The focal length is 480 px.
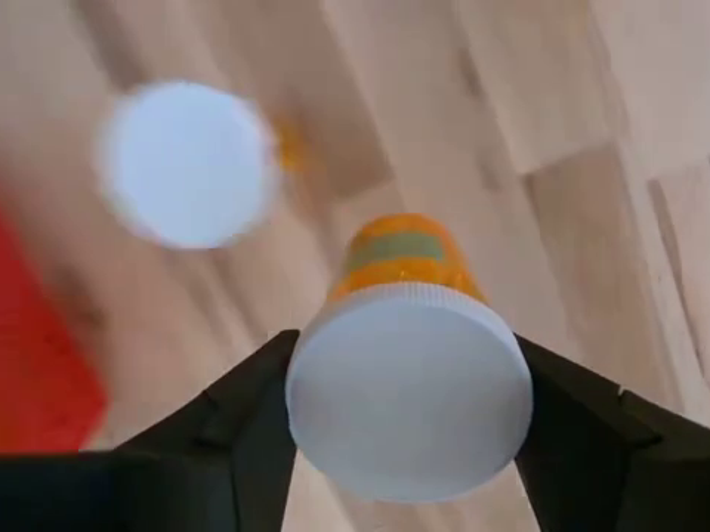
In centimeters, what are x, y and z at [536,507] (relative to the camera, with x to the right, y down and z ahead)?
(3.2, 4.3, 8.5)

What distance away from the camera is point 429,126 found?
18.4 cm

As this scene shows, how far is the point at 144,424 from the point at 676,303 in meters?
0.24

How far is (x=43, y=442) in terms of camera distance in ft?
0.60

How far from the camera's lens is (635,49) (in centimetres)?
17.0

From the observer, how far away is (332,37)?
0.18m

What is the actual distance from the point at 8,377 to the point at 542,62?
0.23m

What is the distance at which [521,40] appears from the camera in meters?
0.17

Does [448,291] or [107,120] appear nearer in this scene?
[448,291]

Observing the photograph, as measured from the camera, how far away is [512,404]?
0.08m

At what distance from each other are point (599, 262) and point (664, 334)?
1.73 inches

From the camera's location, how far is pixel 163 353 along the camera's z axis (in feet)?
0.72

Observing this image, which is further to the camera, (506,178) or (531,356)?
(506,178)

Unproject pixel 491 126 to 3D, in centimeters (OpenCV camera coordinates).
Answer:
(5.2, -5.3, 18.2)

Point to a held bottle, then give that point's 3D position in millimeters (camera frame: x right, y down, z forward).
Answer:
(408,386), at (9, 20, 81)

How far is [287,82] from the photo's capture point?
0.18m

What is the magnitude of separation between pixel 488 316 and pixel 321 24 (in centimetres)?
14.2

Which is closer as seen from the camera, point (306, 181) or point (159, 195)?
point (159, 195)
